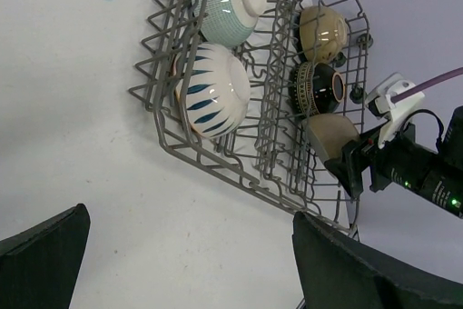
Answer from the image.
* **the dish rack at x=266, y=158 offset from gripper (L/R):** right by 0.10 m
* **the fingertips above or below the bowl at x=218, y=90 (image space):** below
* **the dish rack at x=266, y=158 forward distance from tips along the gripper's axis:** 0.30 m
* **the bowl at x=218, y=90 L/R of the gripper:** right
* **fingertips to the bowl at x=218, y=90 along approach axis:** 0.22 m
